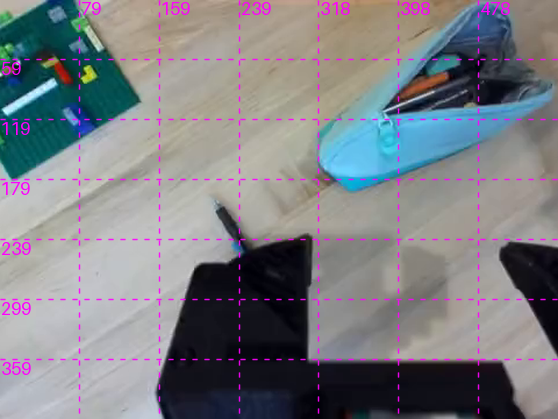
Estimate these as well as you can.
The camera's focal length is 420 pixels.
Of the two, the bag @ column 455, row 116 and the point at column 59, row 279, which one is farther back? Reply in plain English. The point at column 59, row 279, it's more distant.
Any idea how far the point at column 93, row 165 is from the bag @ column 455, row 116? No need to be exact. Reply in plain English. Straight line: 38 cm.
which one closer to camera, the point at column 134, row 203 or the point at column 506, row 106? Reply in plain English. I'd say the point at column 506, row 106.
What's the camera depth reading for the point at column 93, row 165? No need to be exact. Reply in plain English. Looks like 48 cm.
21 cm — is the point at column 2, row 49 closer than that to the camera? no
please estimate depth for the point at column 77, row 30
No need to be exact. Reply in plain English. Around 50 cm.
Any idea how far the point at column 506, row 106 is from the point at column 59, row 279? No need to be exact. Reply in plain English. My estimate is 47 cm.
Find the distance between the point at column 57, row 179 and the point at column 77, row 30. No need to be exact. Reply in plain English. That's roughly 17 cm.
